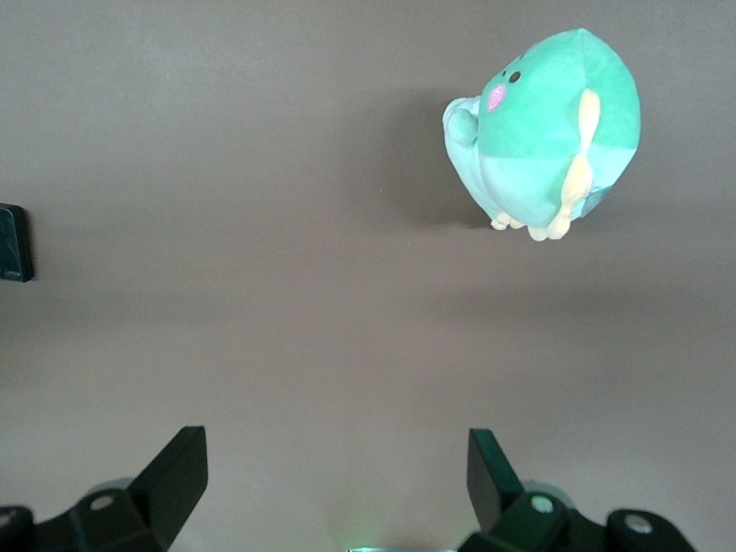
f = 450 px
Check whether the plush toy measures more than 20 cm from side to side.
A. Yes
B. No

B

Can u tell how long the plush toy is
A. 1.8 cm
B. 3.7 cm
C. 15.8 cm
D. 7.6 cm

C

